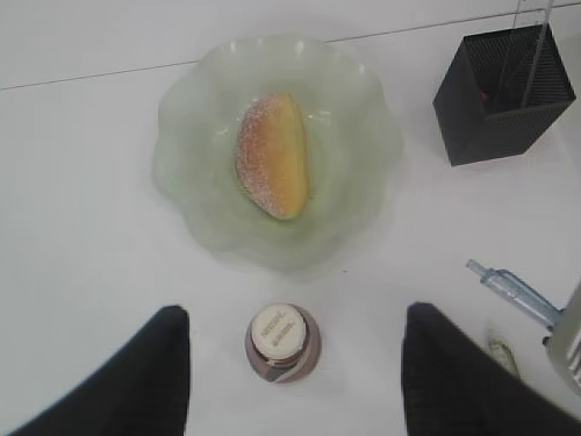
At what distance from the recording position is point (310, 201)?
533 millimetres

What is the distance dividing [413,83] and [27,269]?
0.410 meters

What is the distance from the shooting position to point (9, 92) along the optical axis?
581 millimetres

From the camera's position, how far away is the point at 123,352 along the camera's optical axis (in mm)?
97

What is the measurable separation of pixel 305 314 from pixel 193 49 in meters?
0.316

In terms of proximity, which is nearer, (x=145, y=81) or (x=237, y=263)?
(x=237, y=263)

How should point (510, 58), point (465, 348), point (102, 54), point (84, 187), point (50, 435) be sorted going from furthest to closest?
point (102, 54) > point (84, 187) > point (510, 58) > point (465, 348) > point (50, 435)

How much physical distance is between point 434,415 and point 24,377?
483mm

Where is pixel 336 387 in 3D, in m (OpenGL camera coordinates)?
(0.039, -0.142, -0.489)

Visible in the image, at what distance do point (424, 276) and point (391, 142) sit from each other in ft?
0.404

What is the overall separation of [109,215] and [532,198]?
1.297 feet

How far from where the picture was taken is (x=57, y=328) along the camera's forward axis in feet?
1.674

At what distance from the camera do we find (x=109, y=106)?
57.4 cm

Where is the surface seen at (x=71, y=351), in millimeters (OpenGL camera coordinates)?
(-190, -116, -504)

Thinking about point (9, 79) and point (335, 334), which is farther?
point (9, 79)

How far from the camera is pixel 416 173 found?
21.46 inches

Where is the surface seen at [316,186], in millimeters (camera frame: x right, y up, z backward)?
(25, 30, -538)

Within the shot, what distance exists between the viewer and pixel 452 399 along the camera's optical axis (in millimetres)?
90

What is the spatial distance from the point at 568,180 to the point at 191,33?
0.403m

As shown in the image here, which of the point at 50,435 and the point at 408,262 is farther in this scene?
the point at 408,262

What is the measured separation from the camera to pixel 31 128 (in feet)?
1.866

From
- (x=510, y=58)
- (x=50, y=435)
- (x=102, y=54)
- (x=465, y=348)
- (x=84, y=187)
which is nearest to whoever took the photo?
(x=50, y=435)

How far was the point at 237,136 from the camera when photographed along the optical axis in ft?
1.668
